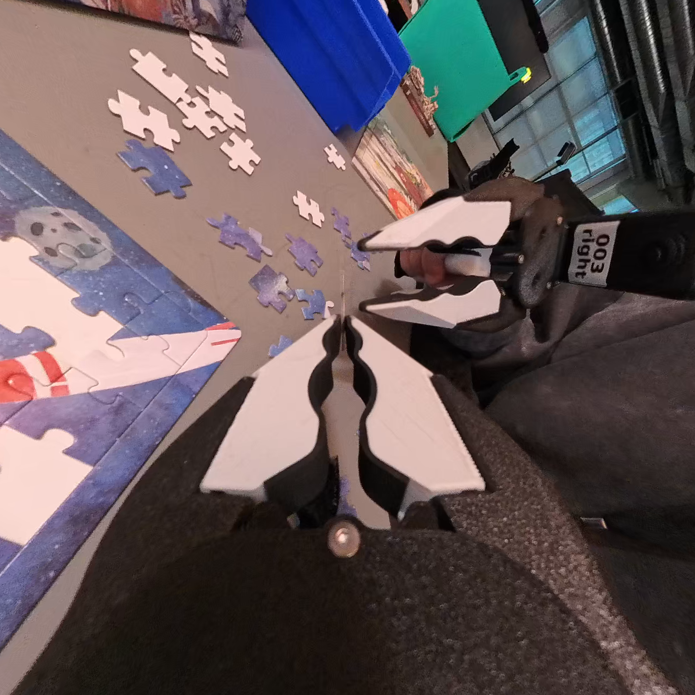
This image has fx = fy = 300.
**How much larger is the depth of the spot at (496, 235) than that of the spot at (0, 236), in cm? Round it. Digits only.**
6

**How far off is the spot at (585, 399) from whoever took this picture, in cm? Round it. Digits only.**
27

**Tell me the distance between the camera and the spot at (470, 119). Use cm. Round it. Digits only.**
115

